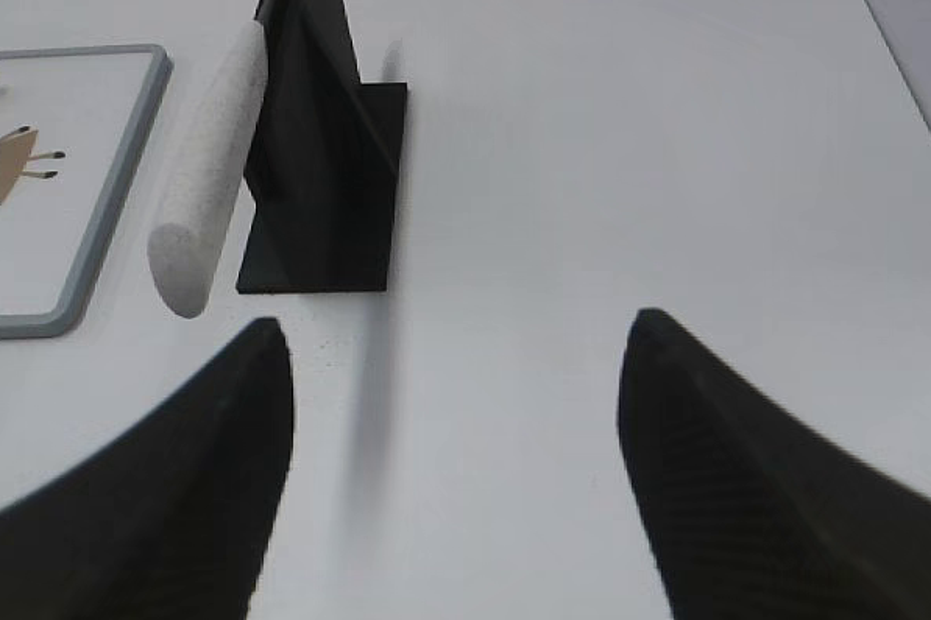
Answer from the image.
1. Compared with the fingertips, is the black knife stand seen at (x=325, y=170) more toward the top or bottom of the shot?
Top
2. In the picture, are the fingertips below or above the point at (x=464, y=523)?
Above
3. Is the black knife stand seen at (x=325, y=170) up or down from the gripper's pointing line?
Down
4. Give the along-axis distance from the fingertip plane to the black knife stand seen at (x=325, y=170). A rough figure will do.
0.27 m
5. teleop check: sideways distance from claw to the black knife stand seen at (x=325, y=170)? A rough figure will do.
Left by 0.06 m
